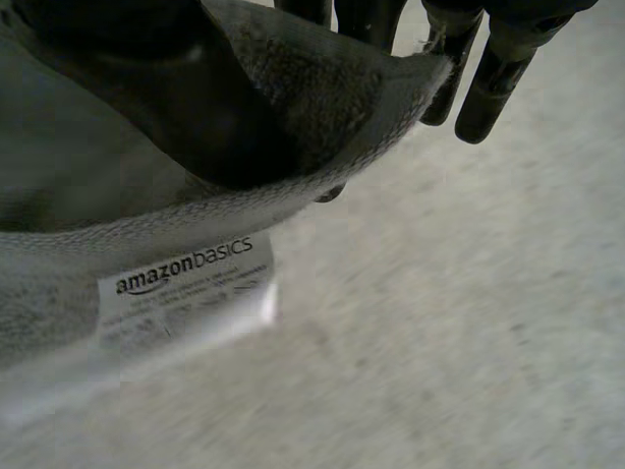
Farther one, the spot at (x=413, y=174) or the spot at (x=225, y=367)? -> Depth comparison of the spot at (x=413, y=174) and the spot at (x=225, y=367): the farther is the spot at (x=413, y=174).
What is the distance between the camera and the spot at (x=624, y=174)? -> From the viewpoint of this photo, the spot at (x=624, y=174) is 75.4 cm away.
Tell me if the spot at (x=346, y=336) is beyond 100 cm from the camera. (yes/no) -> no
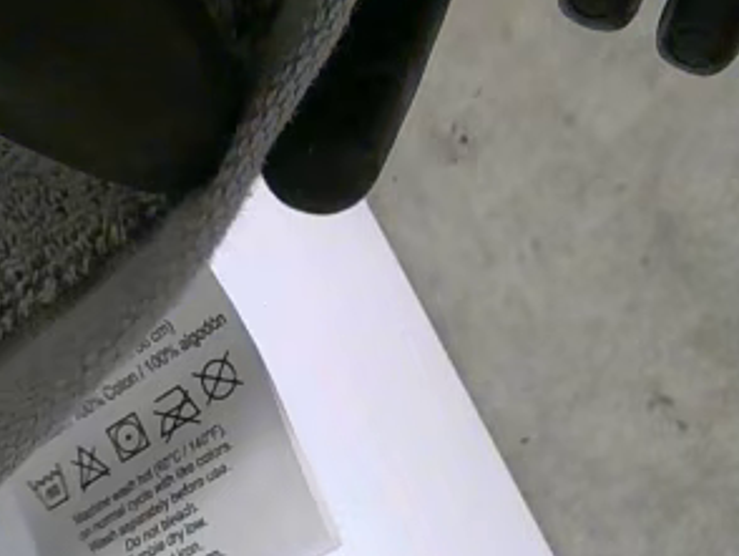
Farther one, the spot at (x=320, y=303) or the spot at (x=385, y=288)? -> Depth comparison of the spot at (x=320, y=303) and the spot at (x=385, y=288): the farther is the spot at (x=385, y=288).
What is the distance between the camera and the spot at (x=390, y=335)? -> From the viewpoint of this photo, the spot at (x=390, y=335) is 59.3 cm away.
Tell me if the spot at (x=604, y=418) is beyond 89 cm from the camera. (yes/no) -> no
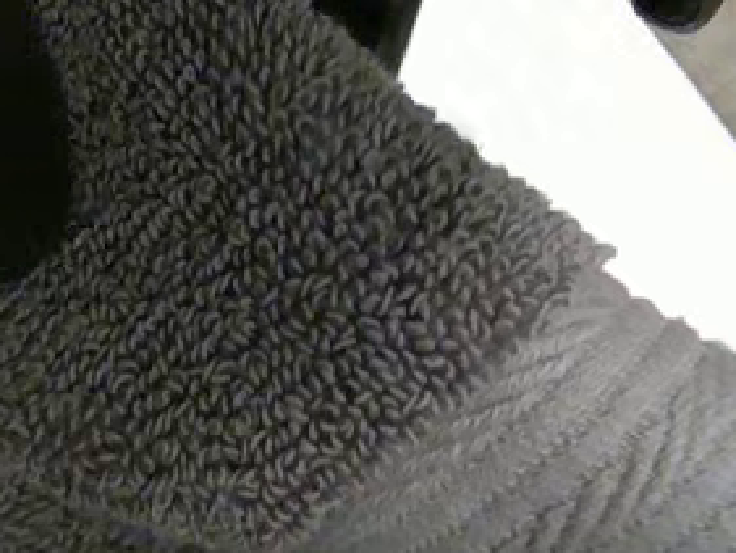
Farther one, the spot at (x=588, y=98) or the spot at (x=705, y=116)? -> Depth comparison of the spot at (x=588, y=98) and the spot at (x=705, y=116): the farther is the spot at (x=705, y=116).
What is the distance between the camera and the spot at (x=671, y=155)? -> From the viewpoint of this photo, the spot at (x=671, y=155) is 52.2 cm away.
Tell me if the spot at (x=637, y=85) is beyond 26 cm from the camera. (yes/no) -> yes
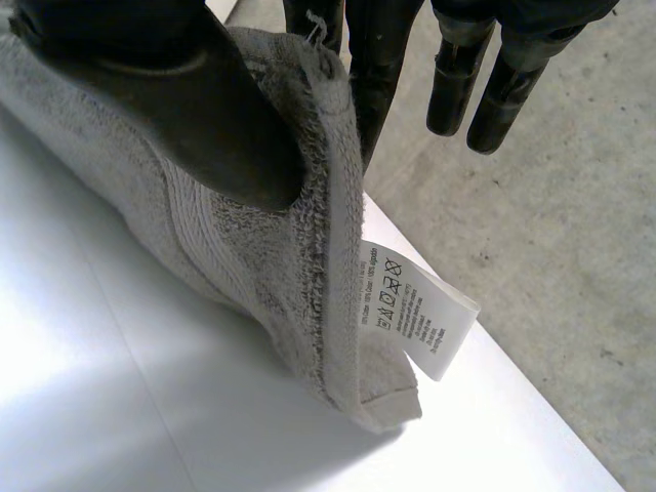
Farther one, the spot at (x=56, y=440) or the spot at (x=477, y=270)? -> Depth comparison of the spot at (x=56, y=440) and the spot at (x=477, y=270): the farther is the spot at (x=477, y=270).
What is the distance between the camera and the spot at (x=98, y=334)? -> From the viewpoint of this photo, the spot at (x=98, y=334) is 20.9 cm away.
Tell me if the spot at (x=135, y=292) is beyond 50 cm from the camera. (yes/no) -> no
